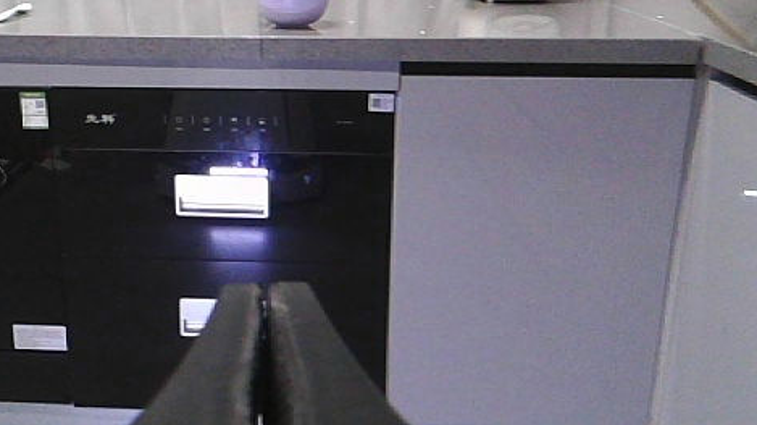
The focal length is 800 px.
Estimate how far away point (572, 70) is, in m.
1.278
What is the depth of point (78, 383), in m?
1.527
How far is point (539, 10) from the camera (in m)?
1.572
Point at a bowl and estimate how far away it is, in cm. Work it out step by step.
Pixel: (291, 7)
Opposite edges: (259, 7), (326, 7)
Size in the image = 326 - 259 = 67 px
Actual size ≈ 11.5 cm
Distance = focal length · actual size / size in the image = 800 · 11.5 / 67 = 137.3 cm
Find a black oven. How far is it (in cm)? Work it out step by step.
Pixel: (194, 191)
Opposite edges: (65, 248), (388, 248)
Size in the image = 388 - 65 = 323 px
Actual size ≈ 57.6 cm
Distance = focal length · actual size / size in the image = 800 · 57.6 / 323 = 142.7 cm
